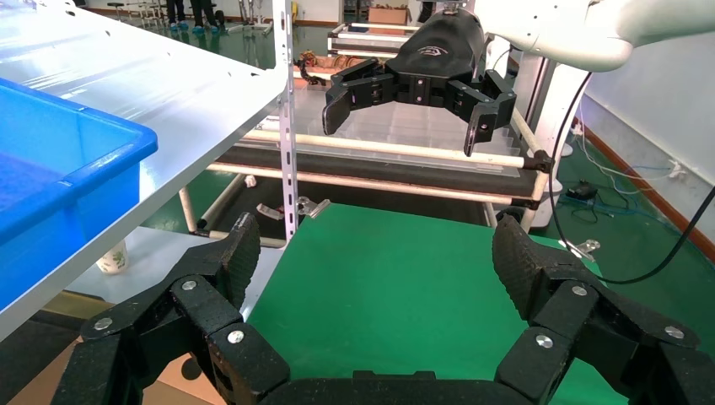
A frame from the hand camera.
Does point (318, 94) fall at a range of less than 800mm from the camera? Answer: nope
Find the distance between point (65, 158) and the camera. (in millimetres) Answer: 311mm
I'd like the distance from the camera to point (167, 241). (in millimetres) Answer: 833mm
Which is more close to camera, point (426, 323) or point (123, 328)? Answer: point (123, 328)
What's the distance to point (302, 85) from the camera position? (in millimetres) Answer: 1403mm
Depth reading at point (466, 269)? (in millimetres) Answer: 668mm
How far is point (123, 328) located from point (65, 158)? (in millimetres) Answer: 301mm
